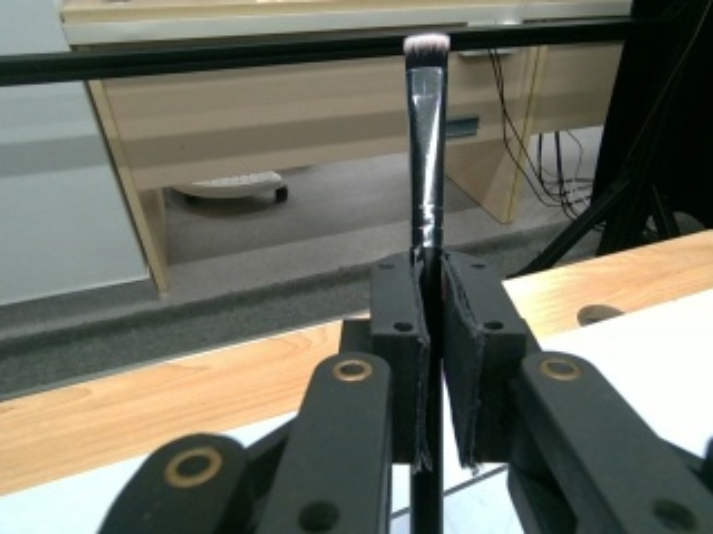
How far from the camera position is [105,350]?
49.48 inches

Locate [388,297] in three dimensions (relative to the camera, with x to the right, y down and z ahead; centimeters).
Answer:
(0.6, 0.5, 8.8)

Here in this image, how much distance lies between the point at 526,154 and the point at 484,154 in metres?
0.18

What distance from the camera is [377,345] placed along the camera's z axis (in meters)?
0.08

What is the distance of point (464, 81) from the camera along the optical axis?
4.476ft

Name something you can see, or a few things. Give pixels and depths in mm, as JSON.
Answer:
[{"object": "black makeup brush", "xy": [424, 167], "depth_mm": 105}]

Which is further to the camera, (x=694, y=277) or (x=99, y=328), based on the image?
(x=99, y=328)

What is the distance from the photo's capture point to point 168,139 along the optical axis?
1.21m

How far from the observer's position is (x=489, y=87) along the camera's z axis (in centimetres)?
140.0

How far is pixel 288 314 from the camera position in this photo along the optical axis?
1348 mm

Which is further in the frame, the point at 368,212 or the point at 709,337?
the point at 368,212

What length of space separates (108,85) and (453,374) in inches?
48.99

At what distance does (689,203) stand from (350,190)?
1.16m

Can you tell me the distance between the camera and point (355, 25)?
1141 millimetres

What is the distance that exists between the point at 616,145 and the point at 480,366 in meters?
1.47

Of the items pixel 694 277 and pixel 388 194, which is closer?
pixel 694 277

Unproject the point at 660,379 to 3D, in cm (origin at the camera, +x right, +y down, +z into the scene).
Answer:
(21.9, 8.1, 33.5)

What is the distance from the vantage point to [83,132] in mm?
1115
